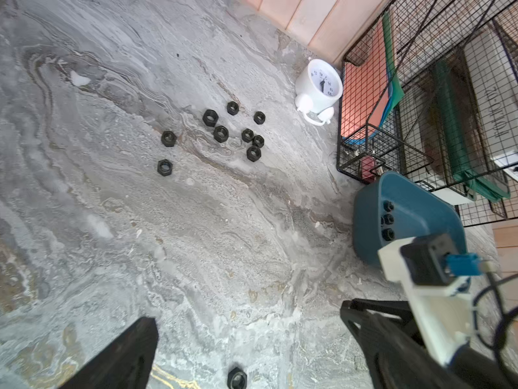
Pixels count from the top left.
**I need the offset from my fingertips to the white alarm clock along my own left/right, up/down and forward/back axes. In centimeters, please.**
11.4 cm right, 8.5 cm up and 40.8 cm forward in the gripper frame.

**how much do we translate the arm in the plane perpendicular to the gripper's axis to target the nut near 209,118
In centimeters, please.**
Correction is 7.5 cm left and 4.1 cm up.

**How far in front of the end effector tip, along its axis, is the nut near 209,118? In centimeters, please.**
That'd be 28.6 cm.

